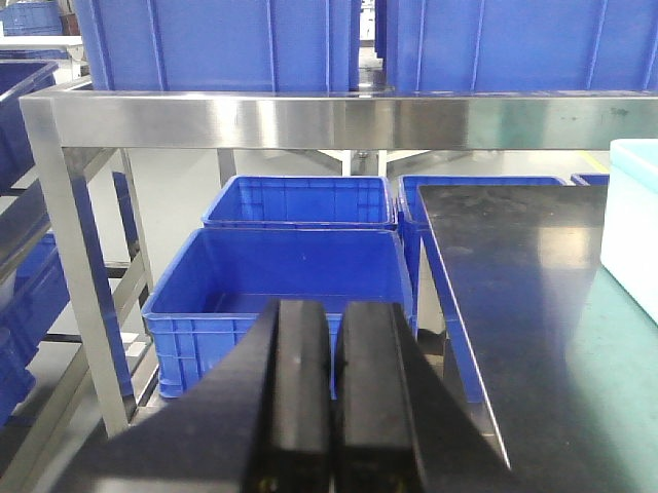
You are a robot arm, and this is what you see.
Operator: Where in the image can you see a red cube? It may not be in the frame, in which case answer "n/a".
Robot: n/a
